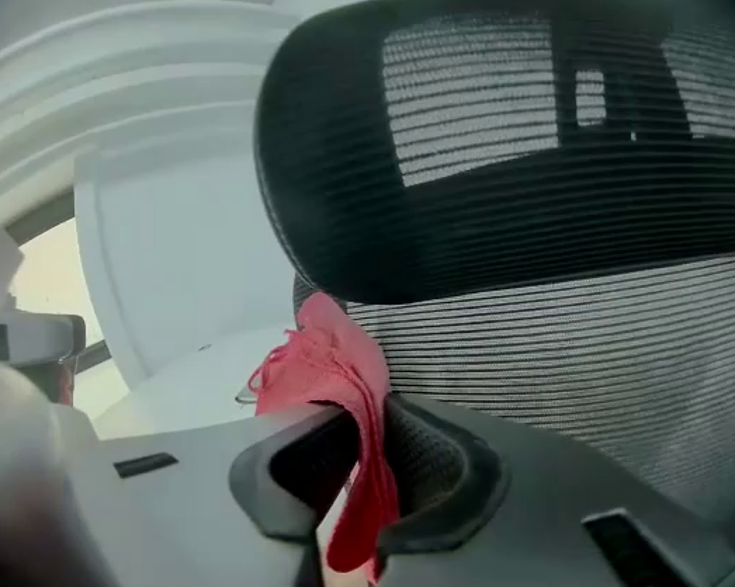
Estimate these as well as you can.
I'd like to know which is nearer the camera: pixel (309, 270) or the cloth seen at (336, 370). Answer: Pixel (309, 270).
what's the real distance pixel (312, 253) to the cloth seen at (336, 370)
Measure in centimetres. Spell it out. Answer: Six centimetres.
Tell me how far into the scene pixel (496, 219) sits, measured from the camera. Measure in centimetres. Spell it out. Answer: Six centimetres.
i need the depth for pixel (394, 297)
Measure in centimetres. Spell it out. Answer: Ten centimetres.
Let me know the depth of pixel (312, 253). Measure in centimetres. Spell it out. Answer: Eight centimetres.
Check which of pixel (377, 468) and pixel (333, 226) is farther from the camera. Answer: Pixel (377, 468).
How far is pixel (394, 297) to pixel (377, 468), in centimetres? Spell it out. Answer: Nine centimetres.
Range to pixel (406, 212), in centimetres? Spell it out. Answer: Seven centimetres.
